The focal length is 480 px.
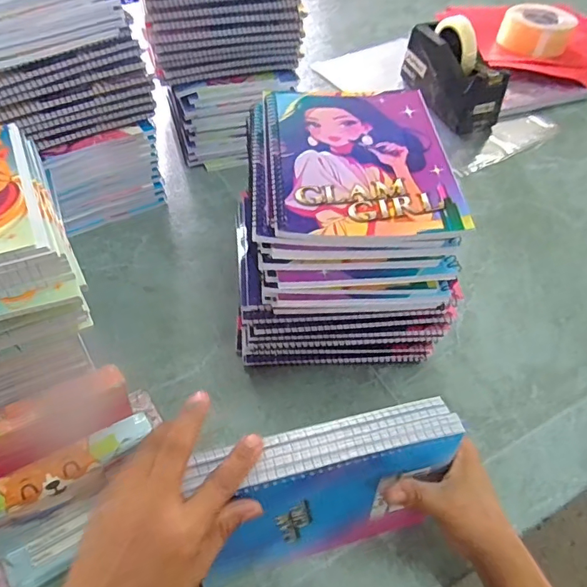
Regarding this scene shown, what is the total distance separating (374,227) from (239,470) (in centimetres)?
20.0

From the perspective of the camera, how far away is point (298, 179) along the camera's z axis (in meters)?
0.40

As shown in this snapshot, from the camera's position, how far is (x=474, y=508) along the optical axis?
0.34 m

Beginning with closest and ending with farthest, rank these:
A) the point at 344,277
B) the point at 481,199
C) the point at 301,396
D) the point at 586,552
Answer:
the point at 344,277, the point at 301,396, the point at 481,199, the point at 586,552

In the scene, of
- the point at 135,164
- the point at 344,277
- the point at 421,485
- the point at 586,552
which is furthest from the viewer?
the point at 586,552

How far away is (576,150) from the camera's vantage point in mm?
836

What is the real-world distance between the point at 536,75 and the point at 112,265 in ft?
2.75

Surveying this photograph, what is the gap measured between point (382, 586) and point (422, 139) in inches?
15.10

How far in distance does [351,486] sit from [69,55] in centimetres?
52.5

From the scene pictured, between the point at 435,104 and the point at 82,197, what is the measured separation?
1.991 feet

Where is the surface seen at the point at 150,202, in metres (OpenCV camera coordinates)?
(-0.200, -0.125, 0.658)

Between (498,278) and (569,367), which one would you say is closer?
(569,367)

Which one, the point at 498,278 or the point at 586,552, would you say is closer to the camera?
the point at 498,278

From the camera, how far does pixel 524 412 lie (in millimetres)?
509

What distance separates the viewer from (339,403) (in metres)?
0.50

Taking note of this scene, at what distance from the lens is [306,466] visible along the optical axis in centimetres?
30.8

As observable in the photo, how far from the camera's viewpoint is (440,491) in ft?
1.12

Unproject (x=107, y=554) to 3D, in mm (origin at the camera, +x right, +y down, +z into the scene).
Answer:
(-102, 144, 247)

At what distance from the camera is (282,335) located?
46.3cm

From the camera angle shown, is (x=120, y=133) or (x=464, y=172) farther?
(x=464, y=172)

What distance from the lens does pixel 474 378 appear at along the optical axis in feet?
1.75

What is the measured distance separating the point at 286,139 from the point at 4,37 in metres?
0.28

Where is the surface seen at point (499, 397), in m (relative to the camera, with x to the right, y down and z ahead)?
(0.217, 0.112, 0.520)
